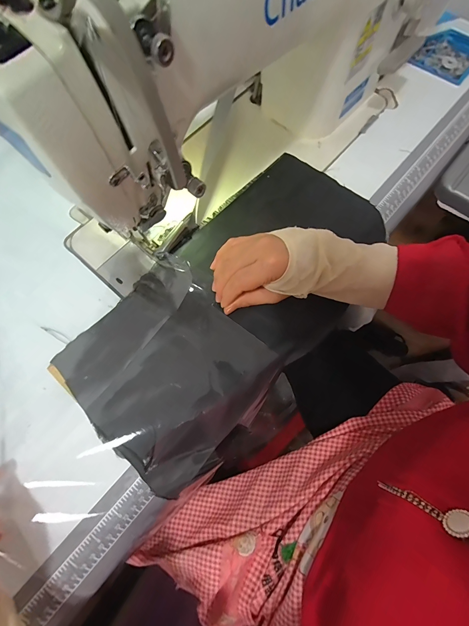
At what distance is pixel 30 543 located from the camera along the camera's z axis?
25.2 centimetres

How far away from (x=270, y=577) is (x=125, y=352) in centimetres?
33.3

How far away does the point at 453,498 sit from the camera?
0.628 ft

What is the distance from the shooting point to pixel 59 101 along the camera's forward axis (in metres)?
0.14

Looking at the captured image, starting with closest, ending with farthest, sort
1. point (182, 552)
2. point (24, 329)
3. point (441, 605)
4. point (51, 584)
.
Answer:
point (441, 605)
point (51, 584)
point (24, 329)
point (182, 552)

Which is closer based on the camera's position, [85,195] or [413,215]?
[85,195]

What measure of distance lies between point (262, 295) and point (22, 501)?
0.29m

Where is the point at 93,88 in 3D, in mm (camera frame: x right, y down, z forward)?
(-76, -120, 150)

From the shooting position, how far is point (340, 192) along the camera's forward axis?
36.8 cm

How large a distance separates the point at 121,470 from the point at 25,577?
0.10 meters

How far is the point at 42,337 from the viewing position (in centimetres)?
30.6

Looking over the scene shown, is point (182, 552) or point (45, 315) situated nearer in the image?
point (45, 315)

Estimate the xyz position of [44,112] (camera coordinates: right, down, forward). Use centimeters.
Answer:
(-9.6, -10.1, 14.1)

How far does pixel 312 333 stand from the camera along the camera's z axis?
12.76 inches

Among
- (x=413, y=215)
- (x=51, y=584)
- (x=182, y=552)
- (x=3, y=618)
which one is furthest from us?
(x=413, y=215)

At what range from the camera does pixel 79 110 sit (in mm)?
151

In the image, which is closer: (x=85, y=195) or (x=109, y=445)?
(x=85, y=195)

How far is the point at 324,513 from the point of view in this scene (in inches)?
12.64

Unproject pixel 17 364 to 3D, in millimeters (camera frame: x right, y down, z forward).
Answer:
(-231, 55, 298)

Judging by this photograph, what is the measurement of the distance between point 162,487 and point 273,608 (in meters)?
0.24

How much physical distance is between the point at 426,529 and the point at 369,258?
0.744ft

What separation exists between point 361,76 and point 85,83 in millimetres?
362

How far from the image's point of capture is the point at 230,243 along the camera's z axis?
0.30 m
